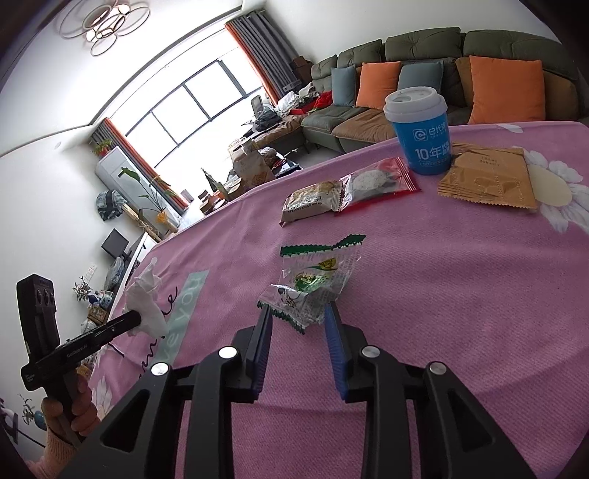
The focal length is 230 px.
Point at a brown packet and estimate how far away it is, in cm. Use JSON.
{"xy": [317, 198], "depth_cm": 20.8}
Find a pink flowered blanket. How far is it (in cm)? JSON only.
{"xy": [481, 290], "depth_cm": 9.5}
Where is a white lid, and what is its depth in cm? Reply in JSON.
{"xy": [416, 104], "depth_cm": 12.8}
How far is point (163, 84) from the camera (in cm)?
279.3
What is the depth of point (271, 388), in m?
0.122
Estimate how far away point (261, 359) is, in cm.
8.2
